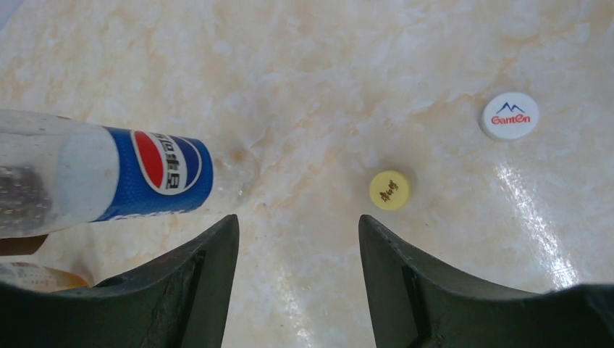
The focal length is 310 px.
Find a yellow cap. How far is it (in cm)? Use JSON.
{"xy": [389, 188], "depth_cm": 23.2}
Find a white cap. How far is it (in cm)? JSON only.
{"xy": [510, 116], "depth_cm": 20.0}
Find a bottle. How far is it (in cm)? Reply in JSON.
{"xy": [88, 173], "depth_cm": 15.2}
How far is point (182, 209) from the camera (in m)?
0.23
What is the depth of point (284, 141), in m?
0.28
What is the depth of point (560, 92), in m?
0.20
